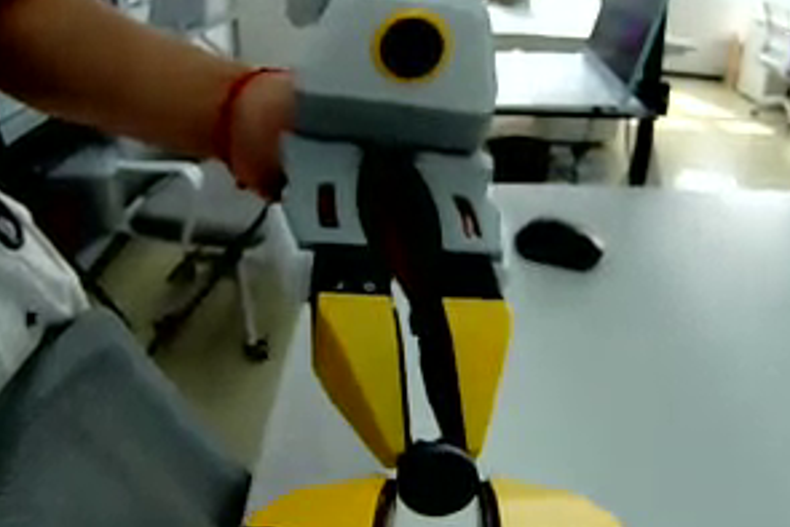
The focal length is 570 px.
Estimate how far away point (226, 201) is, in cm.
141.8
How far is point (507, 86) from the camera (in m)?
0.86
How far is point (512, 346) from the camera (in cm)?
48.3
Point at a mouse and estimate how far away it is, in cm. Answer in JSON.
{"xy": [547, 242], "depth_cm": 60.4}
